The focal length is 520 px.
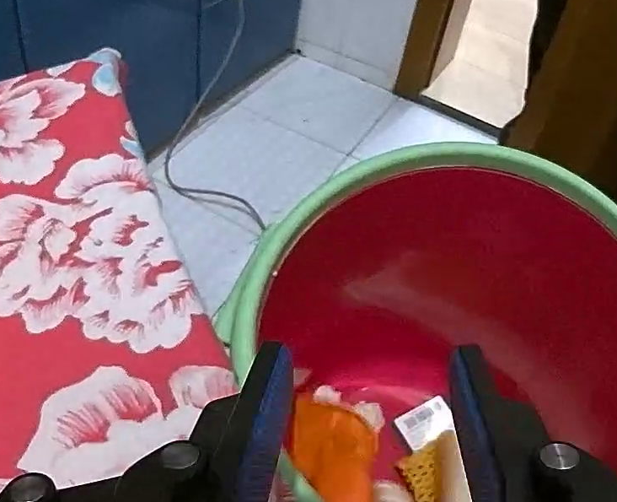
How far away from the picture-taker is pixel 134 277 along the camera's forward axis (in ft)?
0.66

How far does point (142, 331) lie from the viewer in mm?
187

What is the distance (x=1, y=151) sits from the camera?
0.785 ft

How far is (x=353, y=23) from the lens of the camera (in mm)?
1184

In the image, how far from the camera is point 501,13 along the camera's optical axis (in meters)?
1.65

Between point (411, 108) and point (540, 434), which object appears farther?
point (411, 108)

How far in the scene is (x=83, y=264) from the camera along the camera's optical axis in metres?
0.20

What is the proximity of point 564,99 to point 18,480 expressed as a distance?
57.9cm

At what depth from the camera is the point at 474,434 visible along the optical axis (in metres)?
0.09

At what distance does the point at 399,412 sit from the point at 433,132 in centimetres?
88.3

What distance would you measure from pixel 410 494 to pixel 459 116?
104.5 centimetres

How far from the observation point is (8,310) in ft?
0.60

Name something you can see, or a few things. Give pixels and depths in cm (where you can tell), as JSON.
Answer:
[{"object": "red floral tablecloth", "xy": [84, 312], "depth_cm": 18.9}, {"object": "pale yellow net", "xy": [426, 486]}, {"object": "orange net", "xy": [333, 456]}]

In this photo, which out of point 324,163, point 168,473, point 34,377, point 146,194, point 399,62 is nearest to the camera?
point 168,473

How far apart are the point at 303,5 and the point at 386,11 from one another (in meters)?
0.22

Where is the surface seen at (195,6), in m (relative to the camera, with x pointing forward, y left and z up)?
(0.865, 0.217, 0.440)

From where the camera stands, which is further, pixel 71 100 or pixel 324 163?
pixel 324 163

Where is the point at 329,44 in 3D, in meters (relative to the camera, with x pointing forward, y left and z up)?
(1.257, -0.044, 0.526)
